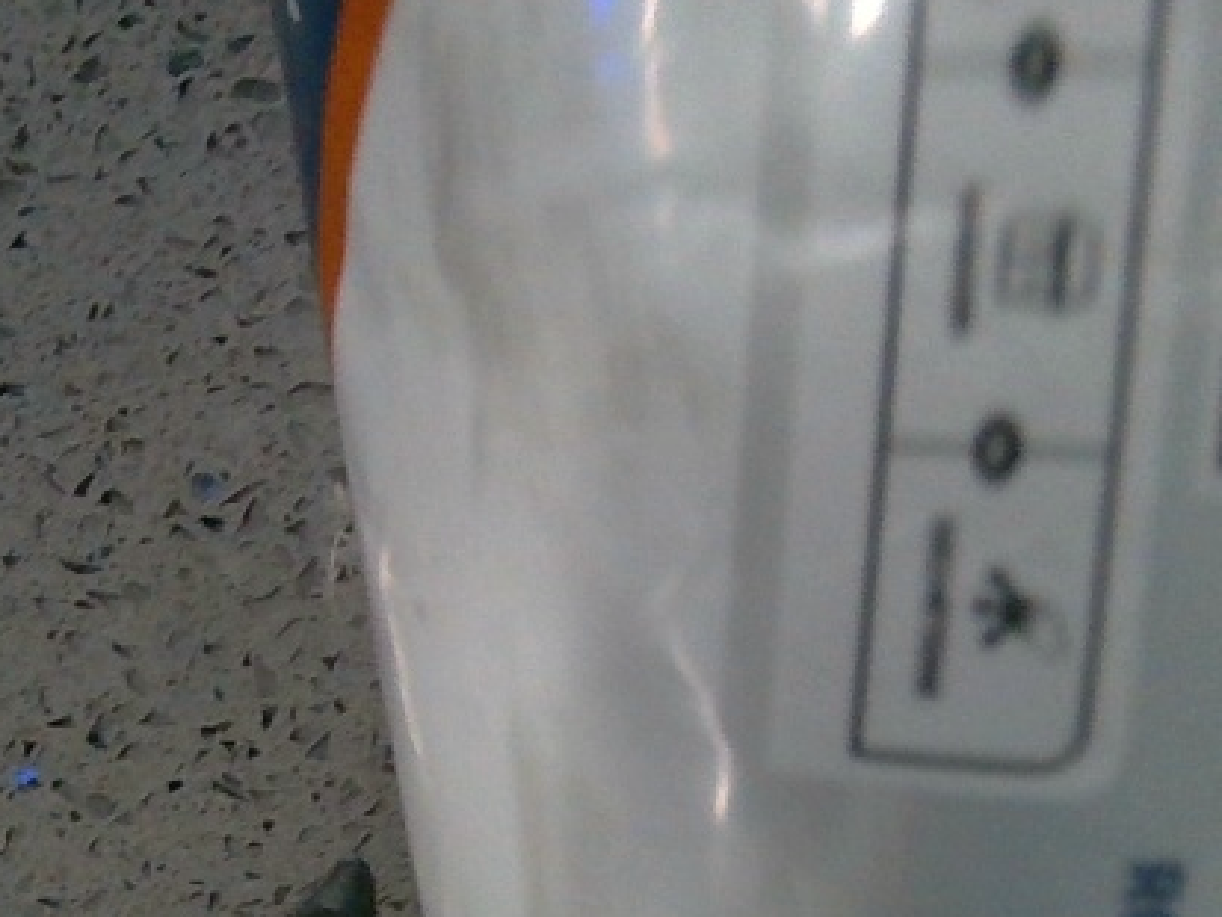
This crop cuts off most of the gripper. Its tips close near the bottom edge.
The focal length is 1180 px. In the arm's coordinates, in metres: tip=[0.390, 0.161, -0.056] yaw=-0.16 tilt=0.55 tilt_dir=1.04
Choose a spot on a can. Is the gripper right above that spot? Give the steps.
Can: at (785, 652)
Spot straight below the gripper: (497, 831)
Offset right in the picture ~ -0.005 m (measured in the arm's xy plane; from this camera angle, the point appears right of the landing spot)
Offset up in the picture ~ 0.023 m
Picture right, in the arm's axes = (cos(yaw), sin(yaw)) = (cos(-0.16), sin(-0.16)) = (0.987, -0.159)
Picture up, in the arm's axes = (-sin(yaw), cos(yaw)) = (0.159, 0.987)
Move = offset right * picture right + offset up * picture up = -0.005 * (0.987, -0.159) + 0.023 * (0.159, 0.987) = (-0.001, 0.023) m
Goal = tip + move = (0.390, 0.161) + (-0.001, 0.023) = (0.389, 0.184) m
Length of the move = sqrt((-0.001)**2 + 0.023**2) = 0.023 m
Lined up (within 0.02 m)? 0.023 >= 0.02, so no
